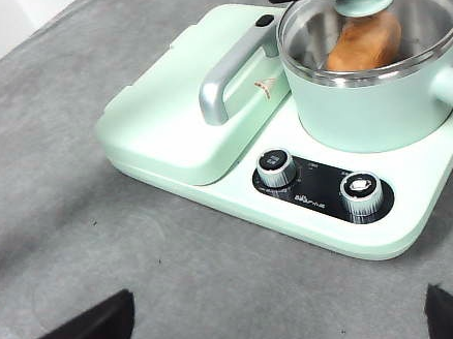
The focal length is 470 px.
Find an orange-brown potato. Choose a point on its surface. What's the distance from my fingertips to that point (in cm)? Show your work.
Where the fingertips would meet: pixel (283, 303), depth ≈ 12.3 cm
Orange-brown potato: pixel (368, 42), depth ≈ 39.8 cm
Forward = object depth - fingertip depth = 39.8 - 12.3 = 27.5 cm
Right of the fingertips ≈ 7.5 cm
Down from the fingertips ≈ -15.7 cm
Straight-line distance = √(forward² + right² + down²) = √(27.5² + 7.5² + (-15.7)²) = 32.5 cm
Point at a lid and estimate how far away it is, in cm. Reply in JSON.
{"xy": [428, 1], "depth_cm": 41.0}
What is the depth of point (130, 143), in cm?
46.7
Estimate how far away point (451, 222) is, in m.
0.420
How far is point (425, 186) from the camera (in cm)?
38.6
